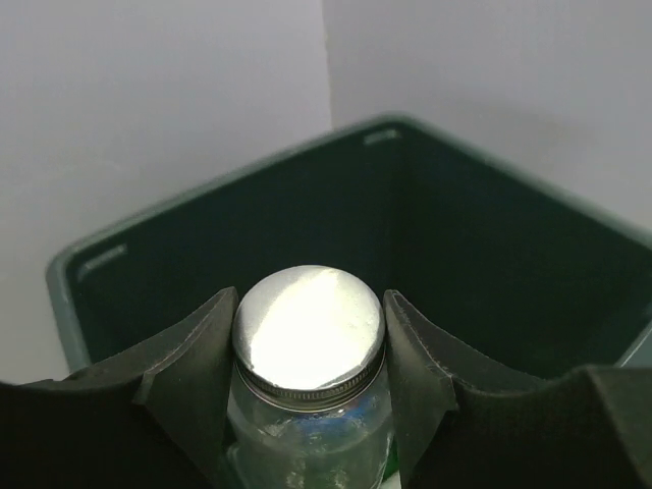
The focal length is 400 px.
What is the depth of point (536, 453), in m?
0.044
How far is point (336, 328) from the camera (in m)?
0.133
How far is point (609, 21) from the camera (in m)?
0.322
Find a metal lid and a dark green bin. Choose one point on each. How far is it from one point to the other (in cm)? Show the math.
Metal lid: pixel (309, 326), depth ≈ 13.4 cm
Dark green bin: pixel (540, 282), depth ≈ 31.2 cm
Offset in the image plane ≈ 17.3 cm
Depth offset = 31.2 − 13.4 = 17.8 cm
Straight-line distance = √(offset in the image plane² + depth offset²) = √(17.3² + 17.8²) = 24.8 cm
